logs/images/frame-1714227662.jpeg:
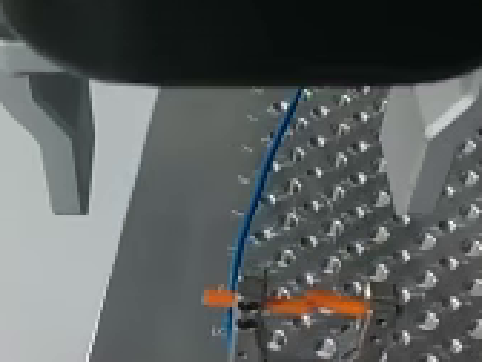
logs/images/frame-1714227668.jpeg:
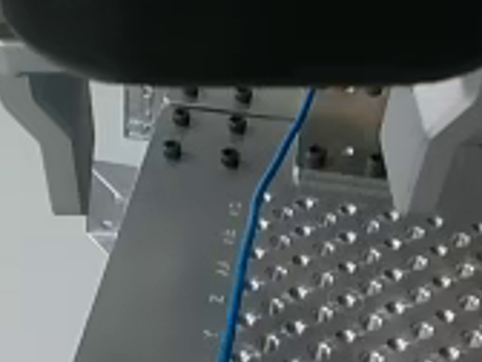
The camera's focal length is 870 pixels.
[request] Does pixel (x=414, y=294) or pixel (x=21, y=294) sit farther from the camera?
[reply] pixel (x=21, y=294)
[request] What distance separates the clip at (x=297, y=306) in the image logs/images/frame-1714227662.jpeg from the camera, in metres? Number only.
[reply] 0.178
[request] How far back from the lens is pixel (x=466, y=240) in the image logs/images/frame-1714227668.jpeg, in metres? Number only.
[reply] 0.410
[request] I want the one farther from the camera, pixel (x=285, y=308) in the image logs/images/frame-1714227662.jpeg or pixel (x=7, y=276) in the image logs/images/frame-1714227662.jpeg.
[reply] pixel (x=7, y=276) in the image logs/images/frame-1714227662.jpeg
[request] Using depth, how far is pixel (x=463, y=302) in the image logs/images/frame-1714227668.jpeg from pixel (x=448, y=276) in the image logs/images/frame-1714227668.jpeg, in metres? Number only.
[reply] 0.013
